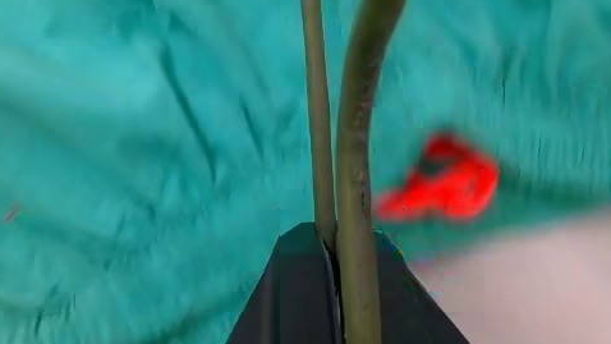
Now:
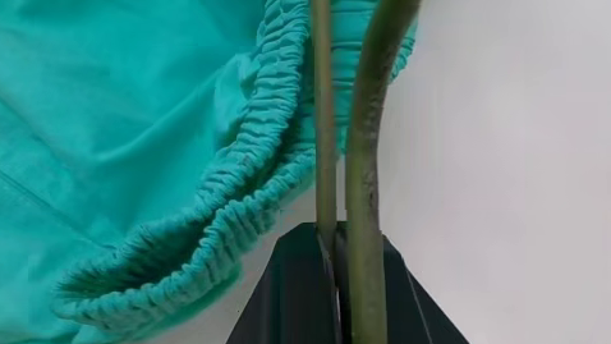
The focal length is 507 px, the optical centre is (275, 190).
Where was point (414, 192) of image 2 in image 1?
hidden
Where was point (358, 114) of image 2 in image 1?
on the gripper
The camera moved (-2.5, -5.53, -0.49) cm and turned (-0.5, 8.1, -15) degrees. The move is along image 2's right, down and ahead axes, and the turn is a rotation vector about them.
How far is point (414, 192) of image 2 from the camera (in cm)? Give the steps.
Same point in image 1: hidden, so can't triangulate
Depth ≈ 16.8 cm
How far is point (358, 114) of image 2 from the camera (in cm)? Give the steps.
Same point in image 1: it moves with the camera, so can't triangulate
Depth ≈ 6.7 cm
